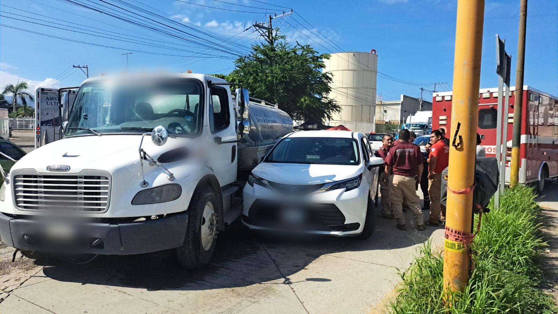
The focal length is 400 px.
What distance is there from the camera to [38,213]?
4.15 m

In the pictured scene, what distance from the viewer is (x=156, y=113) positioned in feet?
17.4

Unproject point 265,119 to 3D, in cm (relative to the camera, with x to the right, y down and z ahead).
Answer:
(-31, -85, 920)

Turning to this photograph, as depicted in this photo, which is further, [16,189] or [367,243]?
[367,243]

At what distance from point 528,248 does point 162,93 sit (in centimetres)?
501

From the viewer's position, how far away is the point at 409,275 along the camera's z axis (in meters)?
4.06

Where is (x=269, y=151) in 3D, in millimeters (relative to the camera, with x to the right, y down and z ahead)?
(-175, -105, 7453)

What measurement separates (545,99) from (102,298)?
1205 cm

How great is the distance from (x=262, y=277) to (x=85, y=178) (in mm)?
2262

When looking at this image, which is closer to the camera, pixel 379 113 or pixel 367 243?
pixel 367 243

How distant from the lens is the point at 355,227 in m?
5.78

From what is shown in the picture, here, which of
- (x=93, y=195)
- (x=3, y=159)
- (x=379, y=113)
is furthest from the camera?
(x=379, y=113)

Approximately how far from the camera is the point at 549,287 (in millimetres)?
4328

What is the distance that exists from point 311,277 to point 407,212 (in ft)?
14.7

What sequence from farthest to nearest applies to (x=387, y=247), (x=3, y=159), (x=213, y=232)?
(x=3, y=159), (x=387, y=247), (x=213, y=232)

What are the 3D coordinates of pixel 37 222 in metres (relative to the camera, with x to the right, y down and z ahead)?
(-2.45, 0.66, 4.10)

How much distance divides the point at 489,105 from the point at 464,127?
8.40 meters

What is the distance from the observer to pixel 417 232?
695cm

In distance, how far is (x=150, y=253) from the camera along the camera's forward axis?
5.40 m

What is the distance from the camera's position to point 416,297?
352cm

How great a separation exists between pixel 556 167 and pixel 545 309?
10812mm

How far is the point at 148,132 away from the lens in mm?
4738

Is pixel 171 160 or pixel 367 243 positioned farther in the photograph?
pixel 367 243
